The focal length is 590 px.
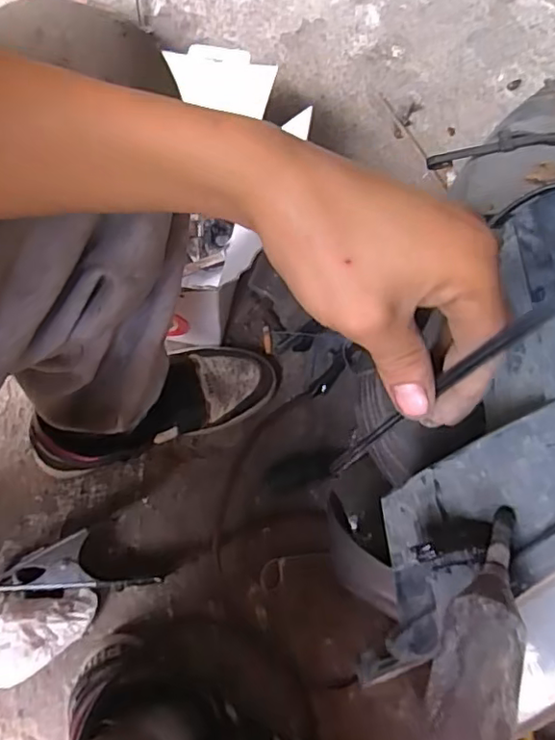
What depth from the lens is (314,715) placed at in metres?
0.639

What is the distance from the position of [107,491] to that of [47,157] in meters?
0.518

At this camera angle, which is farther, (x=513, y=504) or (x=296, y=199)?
(x=513, y=504)

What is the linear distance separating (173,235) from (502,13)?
2.909ft

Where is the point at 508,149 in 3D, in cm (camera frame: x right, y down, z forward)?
(21.7, -20.7, 52.4)

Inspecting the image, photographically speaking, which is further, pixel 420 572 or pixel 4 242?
pixel 420 572

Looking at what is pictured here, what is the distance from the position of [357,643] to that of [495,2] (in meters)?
1.018

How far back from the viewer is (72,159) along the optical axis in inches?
8.66

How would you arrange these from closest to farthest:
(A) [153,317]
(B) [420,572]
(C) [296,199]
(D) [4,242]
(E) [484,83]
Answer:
(C) [296,199] < (D) [4,242] < (B) [420,572] < (A) [153,317] < (E) [484,83]

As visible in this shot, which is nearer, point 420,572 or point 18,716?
point 420,572

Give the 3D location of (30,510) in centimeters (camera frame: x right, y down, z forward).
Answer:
(-26.9, 14.9, 67.2)

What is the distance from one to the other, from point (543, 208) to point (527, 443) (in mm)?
139

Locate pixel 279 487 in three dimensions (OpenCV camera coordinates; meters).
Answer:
(0.003, 0.129, 0.686)

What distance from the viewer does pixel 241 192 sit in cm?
20.9

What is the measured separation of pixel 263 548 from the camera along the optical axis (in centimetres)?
67.2

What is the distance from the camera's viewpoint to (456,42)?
91.1 cm

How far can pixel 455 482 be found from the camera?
0.324 metres

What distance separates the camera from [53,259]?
309 millimetres

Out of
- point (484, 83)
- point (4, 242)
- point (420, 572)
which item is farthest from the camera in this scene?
point (484, 83)

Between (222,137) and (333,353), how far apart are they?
54.1 cm

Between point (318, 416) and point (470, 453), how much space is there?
1.311 feet

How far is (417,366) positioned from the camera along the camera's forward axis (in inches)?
9.64

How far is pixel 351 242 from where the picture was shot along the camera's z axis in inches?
8.05
